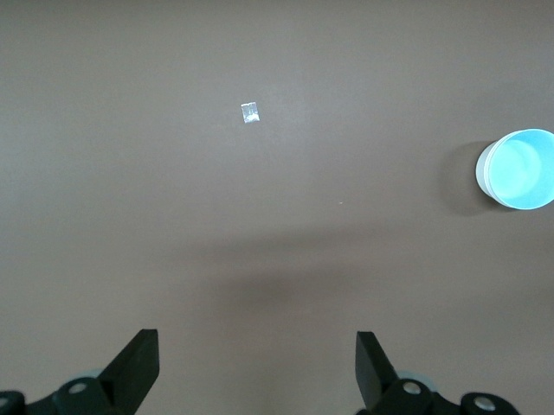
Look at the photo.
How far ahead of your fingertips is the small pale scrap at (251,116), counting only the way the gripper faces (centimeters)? 39.2
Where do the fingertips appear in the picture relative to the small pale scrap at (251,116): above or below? below
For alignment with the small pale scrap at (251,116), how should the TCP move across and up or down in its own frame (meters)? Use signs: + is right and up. (-0.036, 0.181)
